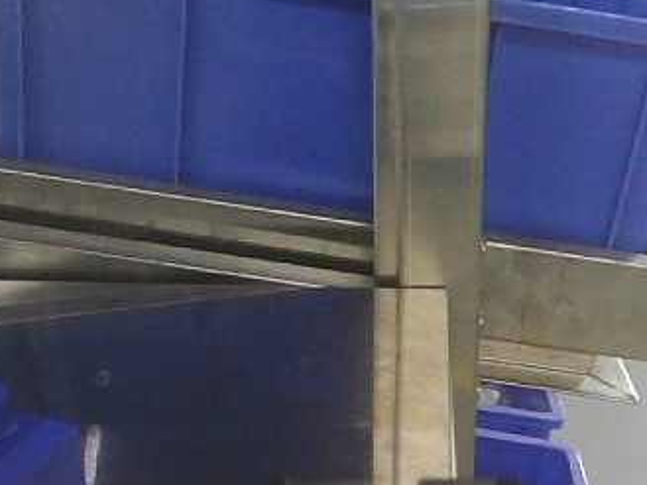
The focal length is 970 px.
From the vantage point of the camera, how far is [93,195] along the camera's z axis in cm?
61.8

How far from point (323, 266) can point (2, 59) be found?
0.236 metres

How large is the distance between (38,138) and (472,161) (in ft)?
0.932

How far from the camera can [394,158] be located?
546 millimetres

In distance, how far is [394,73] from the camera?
1.738 feet

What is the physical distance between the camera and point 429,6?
1.683ft

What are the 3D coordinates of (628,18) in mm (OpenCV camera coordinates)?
(181, -134, 569)

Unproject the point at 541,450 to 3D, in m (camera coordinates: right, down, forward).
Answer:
(0.262, 0.250, 1.132)

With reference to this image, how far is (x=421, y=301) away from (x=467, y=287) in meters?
0.032

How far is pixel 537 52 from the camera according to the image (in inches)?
23.19

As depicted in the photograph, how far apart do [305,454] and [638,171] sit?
12.99 inches

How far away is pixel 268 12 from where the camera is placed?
0.595 m

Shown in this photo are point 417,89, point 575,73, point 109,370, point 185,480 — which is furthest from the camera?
point 575,73

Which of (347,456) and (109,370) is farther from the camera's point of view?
(109,370)

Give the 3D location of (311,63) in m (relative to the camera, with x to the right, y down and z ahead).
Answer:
(-0.007, -0.111, 0.603)

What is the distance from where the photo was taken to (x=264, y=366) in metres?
0.473

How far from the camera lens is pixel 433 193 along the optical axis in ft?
1.797

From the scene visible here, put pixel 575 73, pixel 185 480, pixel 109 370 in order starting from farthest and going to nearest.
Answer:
pixel 575 73
pixel 109 370
pixel 185 480

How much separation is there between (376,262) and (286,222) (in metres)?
0.072

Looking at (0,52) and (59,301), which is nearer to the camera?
(59,301)

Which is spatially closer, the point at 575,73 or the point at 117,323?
the point at 117,323

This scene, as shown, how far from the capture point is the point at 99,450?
0.404m

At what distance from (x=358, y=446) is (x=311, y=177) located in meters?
0.262
